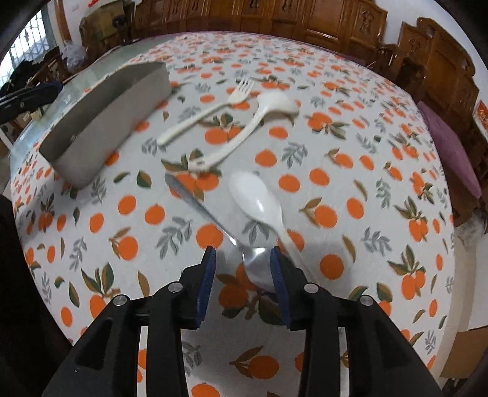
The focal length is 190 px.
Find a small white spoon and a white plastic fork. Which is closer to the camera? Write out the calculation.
Small white spoon: at (248, 189), depth: about 15.1 cm
White plastic fork: at (241, 92), depth: about 22.6 cm
Compare the depths: 15.1 < 22.6
Closer to the camera: small white spoon
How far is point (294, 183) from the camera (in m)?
0.165
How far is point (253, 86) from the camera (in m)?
0.242
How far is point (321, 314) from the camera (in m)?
0.059
